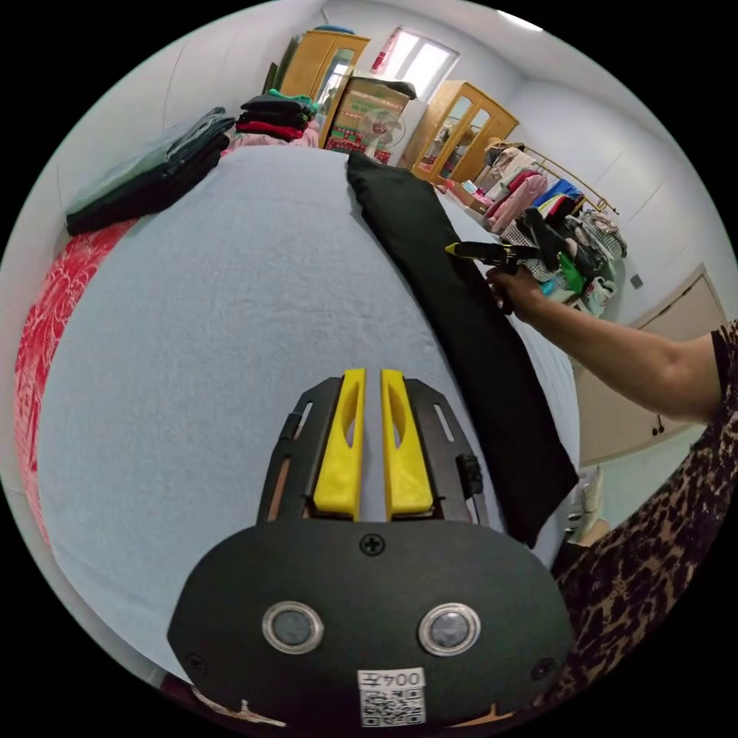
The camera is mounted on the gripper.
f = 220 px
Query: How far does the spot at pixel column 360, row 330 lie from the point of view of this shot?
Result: About 27.4 centimeters.
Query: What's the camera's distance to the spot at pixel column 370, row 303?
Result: About 30.2 centimeters.
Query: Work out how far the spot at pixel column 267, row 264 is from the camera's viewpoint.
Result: About 26.5 centimeters.
